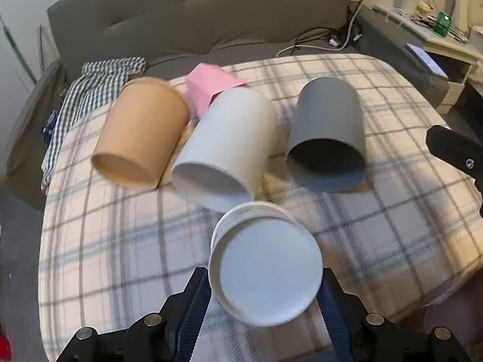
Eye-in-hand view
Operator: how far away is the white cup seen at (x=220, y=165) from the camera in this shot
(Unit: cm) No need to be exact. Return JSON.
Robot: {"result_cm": 16}
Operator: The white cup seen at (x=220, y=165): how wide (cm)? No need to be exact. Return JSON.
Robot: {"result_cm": 6}
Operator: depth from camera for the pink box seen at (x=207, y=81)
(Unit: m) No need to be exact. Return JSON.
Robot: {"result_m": 0.22}
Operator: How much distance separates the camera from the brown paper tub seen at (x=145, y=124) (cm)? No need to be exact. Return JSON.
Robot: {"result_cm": 18}
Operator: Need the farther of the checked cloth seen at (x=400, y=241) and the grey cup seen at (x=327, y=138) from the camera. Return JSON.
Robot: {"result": "checked cloth"}
